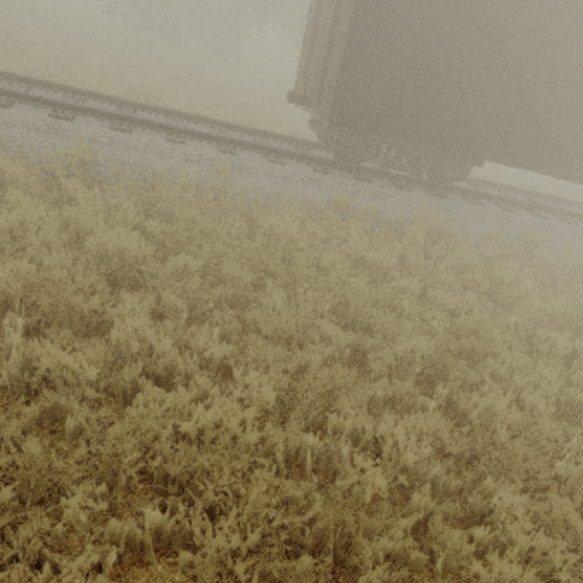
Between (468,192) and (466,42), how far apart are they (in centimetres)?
368

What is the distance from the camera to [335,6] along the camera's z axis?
11.2 metres

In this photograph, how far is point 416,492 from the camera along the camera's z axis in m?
4.64

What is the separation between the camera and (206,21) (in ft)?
89.2

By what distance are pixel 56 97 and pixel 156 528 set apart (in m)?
11.0

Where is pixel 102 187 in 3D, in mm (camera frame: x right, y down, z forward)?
(-3019, -1635, 9893)

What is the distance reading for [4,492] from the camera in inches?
143

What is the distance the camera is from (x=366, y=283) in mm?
8512

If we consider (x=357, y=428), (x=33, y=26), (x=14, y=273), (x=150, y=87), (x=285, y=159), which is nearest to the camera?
(x=357, y=428)

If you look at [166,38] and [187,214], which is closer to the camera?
[187,214]

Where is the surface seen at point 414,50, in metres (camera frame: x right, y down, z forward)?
(2.41, -4.51, 10.88)

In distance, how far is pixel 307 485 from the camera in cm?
450

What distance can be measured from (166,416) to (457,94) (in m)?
9.44

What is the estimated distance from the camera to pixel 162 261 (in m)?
8.29

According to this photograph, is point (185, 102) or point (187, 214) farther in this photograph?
point (185, 102)

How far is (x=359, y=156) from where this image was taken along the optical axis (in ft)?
40.1

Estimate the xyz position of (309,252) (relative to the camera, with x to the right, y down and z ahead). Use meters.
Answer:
(0.33, -0.56, 8.71)

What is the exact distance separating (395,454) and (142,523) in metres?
2.12

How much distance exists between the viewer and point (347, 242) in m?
10.2

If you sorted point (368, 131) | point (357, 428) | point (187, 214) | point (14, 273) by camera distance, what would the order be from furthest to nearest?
1. point (368, 131)
2. point (187, 214)
3. point (14, 273)
4. point (357, 428)

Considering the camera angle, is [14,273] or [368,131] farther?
[368,131]

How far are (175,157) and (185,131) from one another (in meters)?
1.05

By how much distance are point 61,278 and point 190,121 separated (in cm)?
831
